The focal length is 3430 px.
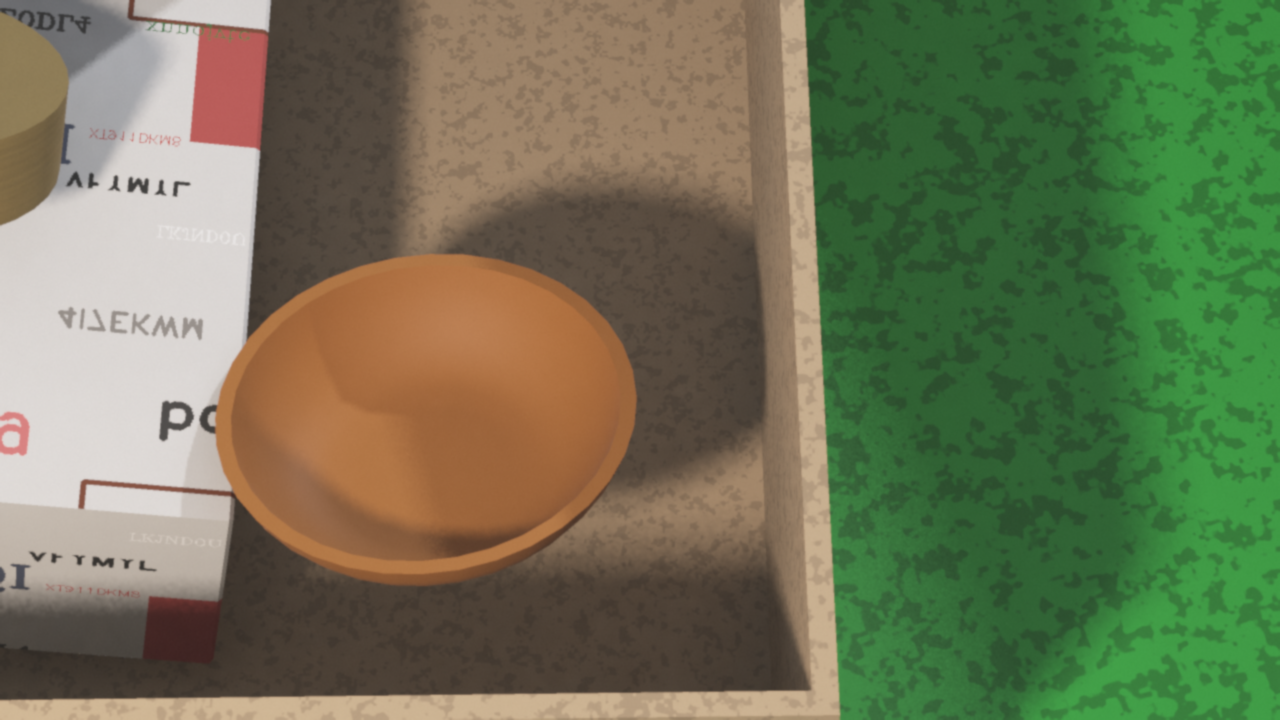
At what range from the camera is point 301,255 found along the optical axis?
0.752 metres

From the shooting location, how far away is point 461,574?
2.040 ft

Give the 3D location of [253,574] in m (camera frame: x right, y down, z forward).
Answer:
(-0.080, 0.045, 0.712)

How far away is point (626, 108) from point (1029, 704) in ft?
0.549

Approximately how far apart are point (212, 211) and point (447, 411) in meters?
0.062

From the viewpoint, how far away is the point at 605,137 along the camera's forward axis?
2.522ft

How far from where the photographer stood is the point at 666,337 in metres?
0.742

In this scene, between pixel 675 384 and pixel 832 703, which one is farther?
pixel 675 384

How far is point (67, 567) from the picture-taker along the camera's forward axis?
65.5cm

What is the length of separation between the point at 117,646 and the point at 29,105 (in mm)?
112

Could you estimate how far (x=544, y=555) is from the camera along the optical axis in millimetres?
715

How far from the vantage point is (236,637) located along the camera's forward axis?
70.5 centimetres

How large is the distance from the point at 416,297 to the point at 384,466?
0.036 m

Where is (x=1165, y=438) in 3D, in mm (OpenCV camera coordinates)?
(112, 17, 734)

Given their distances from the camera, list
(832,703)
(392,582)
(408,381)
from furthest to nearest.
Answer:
(408,381), (392,582), (832,703)

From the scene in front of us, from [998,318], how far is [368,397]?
15.4cm

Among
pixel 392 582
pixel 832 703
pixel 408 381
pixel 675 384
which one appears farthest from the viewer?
pixel 675 384

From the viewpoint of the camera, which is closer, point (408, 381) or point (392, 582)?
point (392, 582)

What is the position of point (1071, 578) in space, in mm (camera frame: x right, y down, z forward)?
(90, 46, 717)

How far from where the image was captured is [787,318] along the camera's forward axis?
630 millimetres

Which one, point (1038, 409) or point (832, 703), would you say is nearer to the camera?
point (832, 703)

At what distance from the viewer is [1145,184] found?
76.7cm

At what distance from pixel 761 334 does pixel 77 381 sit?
15.2cm
